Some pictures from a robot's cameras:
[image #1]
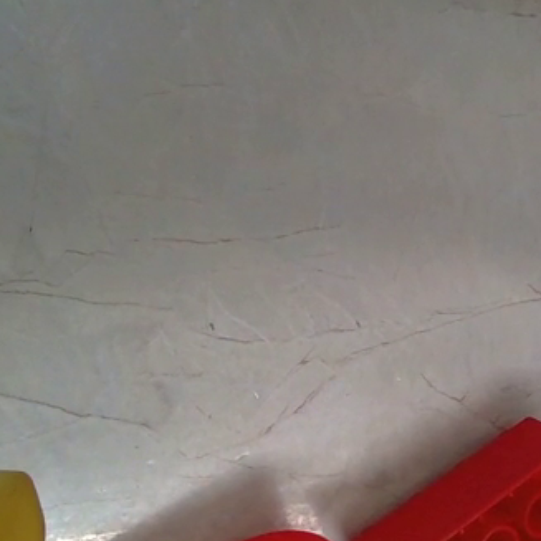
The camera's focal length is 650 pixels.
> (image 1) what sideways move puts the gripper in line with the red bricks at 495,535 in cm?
right: 3.4 centimeters
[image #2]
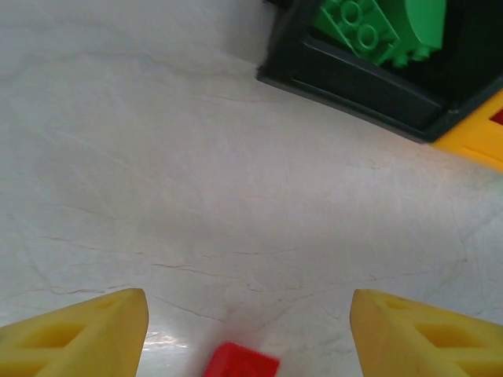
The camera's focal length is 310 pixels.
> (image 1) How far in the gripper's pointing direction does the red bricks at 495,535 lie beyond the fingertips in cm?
5.2 centimeters
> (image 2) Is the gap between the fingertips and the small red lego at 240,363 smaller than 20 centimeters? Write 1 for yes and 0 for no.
1
